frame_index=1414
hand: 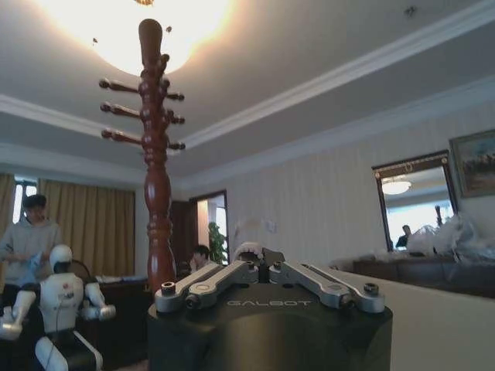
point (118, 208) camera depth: 4.88 metres
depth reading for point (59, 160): 3.80 metres
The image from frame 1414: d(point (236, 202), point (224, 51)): 2.62 metres
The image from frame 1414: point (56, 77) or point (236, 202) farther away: point (236, 202)
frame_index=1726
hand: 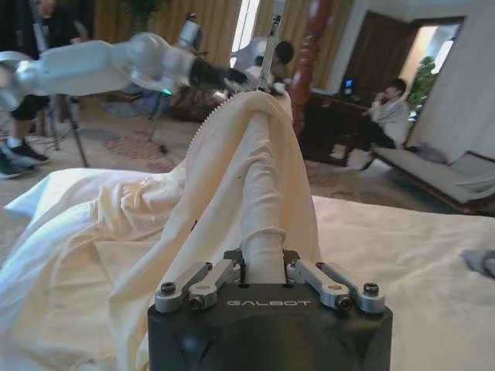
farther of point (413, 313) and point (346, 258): point (346, 258)
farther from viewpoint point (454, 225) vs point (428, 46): point (428, 46)
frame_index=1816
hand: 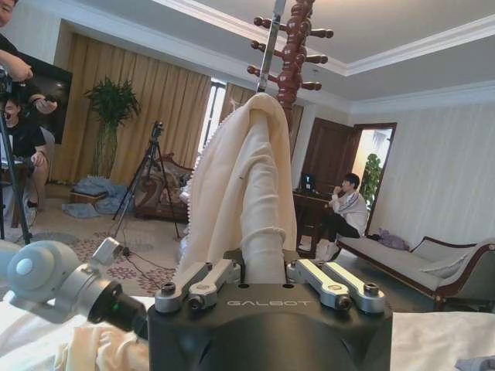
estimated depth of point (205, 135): 4.72 metres
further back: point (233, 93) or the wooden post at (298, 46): point (233, 93)
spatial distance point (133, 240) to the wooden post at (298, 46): 2.49 metres
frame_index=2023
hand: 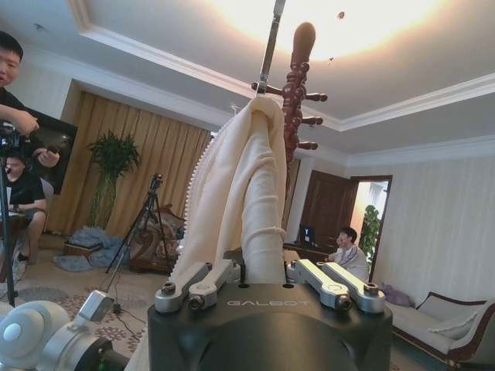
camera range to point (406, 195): 4.08 metres
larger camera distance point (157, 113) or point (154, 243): point (157, 113)
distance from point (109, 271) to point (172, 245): 0.74 metres
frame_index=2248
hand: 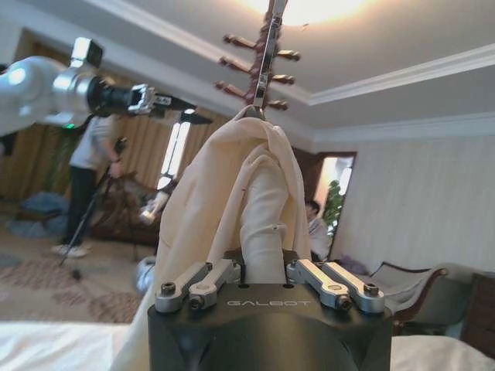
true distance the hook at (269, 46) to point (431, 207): 3.24 metres
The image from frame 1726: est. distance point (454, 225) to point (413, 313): 0.68 metres
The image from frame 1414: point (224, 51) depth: 2.39 metres
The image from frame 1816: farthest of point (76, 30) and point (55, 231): point (76, 30)
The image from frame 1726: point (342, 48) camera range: 4.64 metres
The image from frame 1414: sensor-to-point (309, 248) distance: 3.77 metres
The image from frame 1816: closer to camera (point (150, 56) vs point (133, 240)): point (133, 240)
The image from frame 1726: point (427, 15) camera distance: 4.15 metres
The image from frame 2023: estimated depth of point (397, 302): 3.54 metres
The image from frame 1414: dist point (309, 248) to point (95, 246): 3.11 metres
